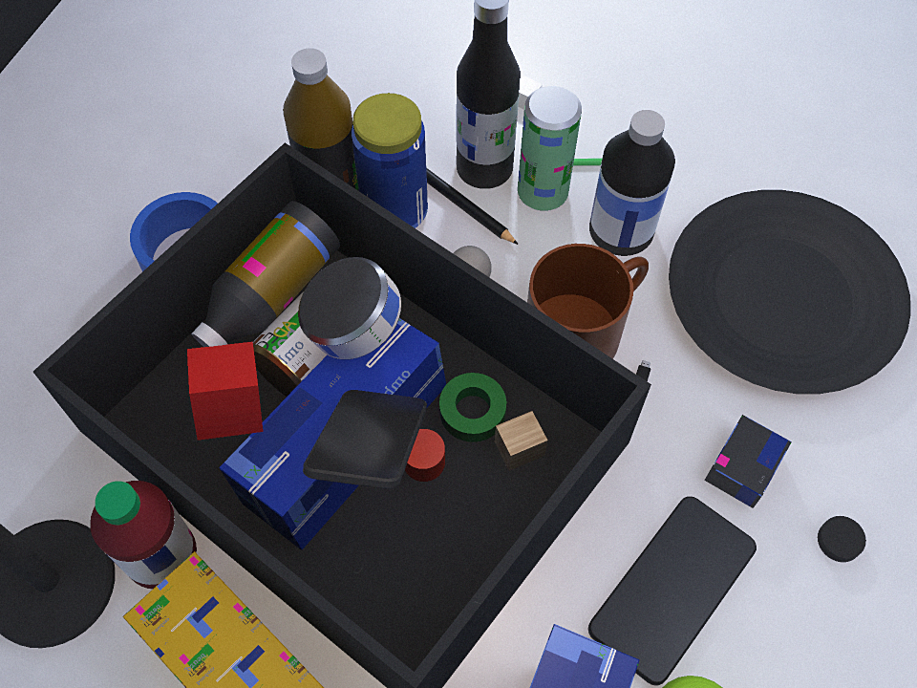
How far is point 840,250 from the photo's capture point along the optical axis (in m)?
1.027

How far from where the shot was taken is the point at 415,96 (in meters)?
1.131

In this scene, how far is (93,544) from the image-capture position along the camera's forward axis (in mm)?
876

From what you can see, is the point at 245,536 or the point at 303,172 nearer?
the point at 245,536

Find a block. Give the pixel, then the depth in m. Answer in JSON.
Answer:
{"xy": [521, 440], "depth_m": 0.896}

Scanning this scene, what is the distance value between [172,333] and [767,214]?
596 millimetres

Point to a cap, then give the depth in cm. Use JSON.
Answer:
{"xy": [842, 539], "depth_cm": 88.2}

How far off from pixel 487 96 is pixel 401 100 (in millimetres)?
79

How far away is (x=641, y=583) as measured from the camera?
2.845 ft

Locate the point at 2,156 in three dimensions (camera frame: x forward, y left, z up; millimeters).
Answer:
(1090, 482, 198)

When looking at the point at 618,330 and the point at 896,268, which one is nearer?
the point at 618,330

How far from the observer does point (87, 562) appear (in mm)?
868

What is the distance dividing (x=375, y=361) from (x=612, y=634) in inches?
11.82

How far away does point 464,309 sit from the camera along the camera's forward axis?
3.075 ft

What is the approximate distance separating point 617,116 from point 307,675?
66.9 centimetres

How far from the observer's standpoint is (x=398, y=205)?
996mm

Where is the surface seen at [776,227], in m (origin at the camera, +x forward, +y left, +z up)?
(1.040, -0.320, 0.117)

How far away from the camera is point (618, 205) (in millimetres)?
966

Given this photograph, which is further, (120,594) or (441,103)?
(441,103)
